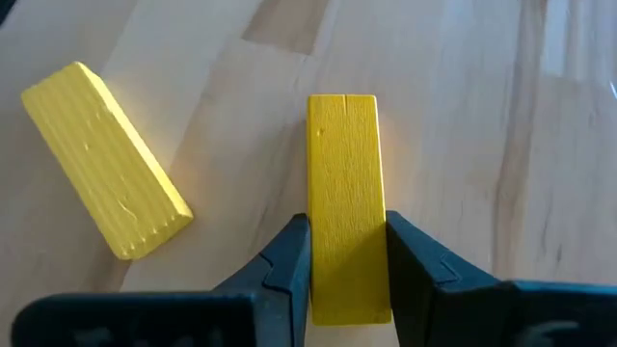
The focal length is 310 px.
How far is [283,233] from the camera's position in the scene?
8.8cm

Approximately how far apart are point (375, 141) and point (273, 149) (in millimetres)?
34

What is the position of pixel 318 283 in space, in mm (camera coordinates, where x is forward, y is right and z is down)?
(87, 1, 30)

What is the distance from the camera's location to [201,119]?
10.9 centimetres

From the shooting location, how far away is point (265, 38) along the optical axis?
0.383 feet

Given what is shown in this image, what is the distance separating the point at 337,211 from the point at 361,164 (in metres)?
0.017

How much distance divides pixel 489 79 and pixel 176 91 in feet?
0.371

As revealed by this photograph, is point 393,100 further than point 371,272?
Yes

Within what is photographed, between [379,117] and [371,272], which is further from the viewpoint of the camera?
[379,117]

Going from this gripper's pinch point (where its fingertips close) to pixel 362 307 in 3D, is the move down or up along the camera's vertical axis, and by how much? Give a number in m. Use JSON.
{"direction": "down", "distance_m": 0.018}

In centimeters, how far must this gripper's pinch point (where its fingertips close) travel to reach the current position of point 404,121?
4.3

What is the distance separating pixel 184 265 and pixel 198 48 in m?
0.077

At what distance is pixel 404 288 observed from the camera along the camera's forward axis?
7.6 centimetres

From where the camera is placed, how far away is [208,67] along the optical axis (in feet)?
0.372

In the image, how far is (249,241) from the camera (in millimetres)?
102

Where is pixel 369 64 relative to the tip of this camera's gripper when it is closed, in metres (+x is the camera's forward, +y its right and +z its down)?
(0.005, 0.010, -0.059)

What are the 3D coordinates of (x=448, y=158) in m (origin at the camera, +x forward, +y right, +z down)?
(0.106, 0.046, -0.006)

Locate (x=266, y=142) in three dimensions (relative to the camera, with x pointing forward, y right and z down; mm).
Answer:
(107, -17, -11)

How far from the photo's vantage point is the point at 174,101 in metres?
0.111

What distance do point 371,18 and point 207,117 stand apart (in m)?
0.072

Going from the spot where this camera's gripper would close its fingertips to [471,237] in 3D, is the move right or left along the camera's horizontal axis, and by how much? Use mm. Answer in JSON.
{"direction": "right", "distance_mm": 40}

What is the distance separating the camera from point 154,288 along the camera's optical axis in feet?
0.322

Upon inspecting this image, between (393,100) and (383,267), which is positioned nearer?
(383,267)

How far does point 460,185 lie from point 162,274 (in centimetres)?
10.1

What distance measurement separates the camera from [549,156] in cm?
10.7
